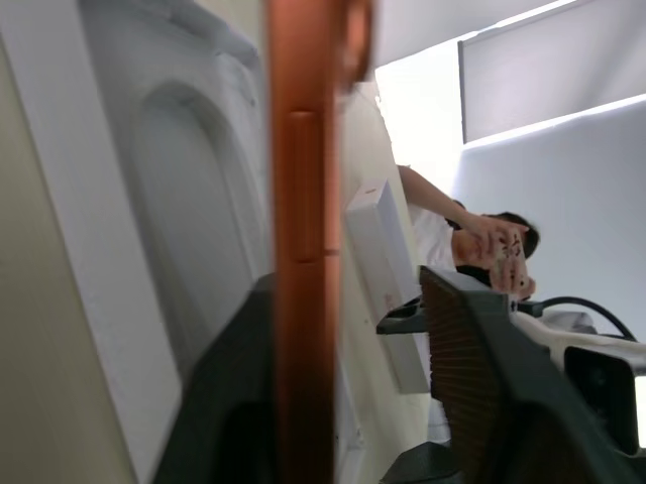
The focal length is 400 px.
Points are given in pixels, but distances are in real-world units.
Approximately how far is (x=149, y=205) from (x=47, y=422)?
0.06 m

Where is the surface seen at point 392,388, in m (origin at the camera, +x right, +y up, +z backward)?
(0.058, -0.124, -0.336)

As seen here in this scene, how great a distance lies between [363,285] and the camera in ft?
1.07

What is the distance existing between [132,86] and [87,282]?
2.52 inches

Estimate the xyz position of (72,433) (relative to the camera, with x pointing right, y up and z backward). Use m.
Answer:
(-0.053, -0.040, -0.082)

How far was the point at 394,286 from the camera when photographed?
33.9 cm

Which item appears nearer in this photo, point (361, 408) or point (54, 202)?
point (54, 202)

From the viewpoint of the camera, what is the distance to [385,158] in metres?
0.61

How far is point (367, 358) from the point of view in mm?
293

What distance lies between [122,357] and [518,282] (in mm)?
1024

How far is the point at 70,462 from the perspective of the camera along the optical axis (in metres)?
0.08

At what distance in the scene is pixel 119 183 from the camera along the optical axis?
10.5 centimetres

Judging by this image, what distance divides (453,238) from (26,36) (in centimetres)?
115.0

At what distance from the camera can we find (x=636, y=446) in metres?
0.17

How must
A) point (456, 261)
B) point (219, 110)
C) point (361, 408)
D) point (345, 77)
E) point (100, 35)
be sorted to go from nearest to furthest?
1. point (345, 77)
2. point (100, 35)
3. point (219, 110)
4. point (361, 408)
5. point (456, 261)

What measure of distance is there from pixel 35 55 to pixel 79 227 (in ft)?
0.14

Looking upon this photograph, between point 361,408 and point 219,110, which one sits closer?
point 219,110

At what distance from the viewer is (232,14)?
196 millimetres

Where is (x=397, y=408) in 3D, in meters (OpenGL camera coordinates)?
(0.063, -0.143, -0.339)

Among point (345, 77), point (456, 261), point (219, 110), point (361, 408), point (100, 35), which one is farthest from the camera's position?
point (456, 261)

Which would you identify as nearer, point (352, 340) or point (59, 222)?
point (59, 222)

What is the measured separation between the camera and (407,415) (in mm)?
363

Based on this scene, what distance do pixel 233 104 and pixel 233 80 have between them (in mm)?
14
